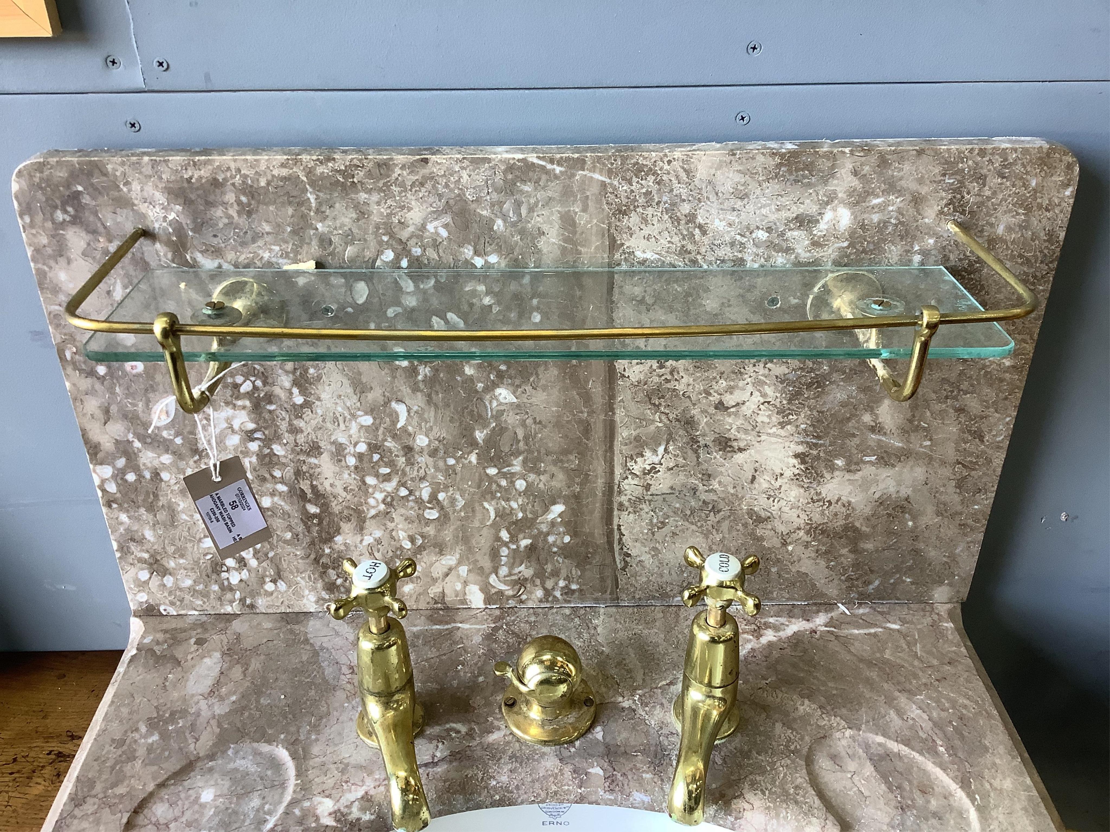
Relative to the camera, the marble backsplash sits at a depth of 70.8 centimeters.
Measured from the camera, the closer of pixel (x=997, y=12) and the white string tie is pixel (x=997, y=12).
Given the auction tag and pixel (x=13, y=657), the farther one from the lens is pixel (x=13, y=657).
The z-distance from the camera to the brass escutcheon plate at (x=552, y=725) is 69.2 centimeters.
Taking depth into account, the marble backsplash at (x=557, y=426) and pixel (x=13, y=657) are 53.1 centimeters apart.
